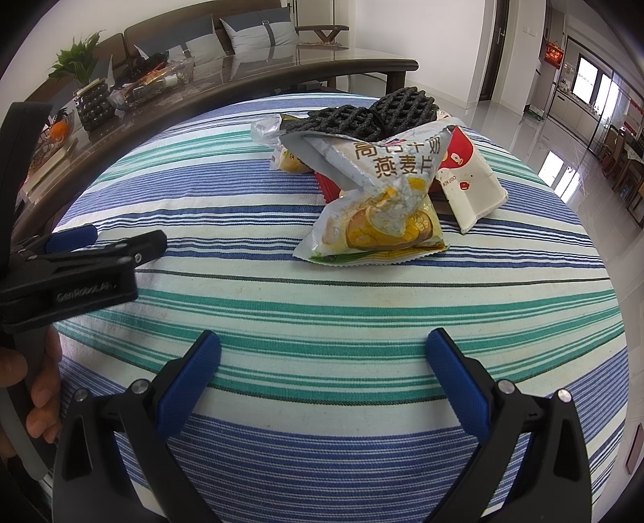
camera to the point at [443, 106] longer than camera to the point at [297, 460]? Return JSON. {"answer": true}
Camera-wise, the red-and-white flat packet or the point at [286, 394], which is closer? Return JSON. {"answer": "point at [286, 394]"}
